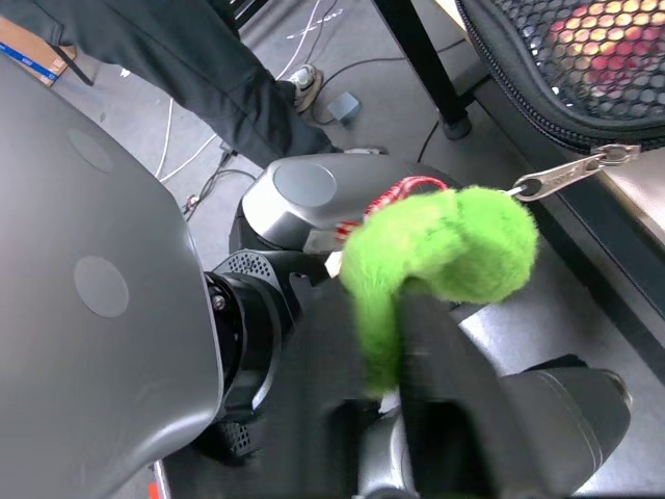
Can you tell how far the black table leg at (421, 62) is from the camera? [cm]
80.2cm

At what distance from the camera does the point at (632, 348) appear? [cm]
72.9cm

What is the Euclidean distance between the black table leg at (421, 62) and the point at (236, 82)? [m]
0.374m

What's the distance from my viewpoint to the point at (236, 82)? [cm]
83.8cm

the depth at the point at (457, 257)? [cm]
8.6cm

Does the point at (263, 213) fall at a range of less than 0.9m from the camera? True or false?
True

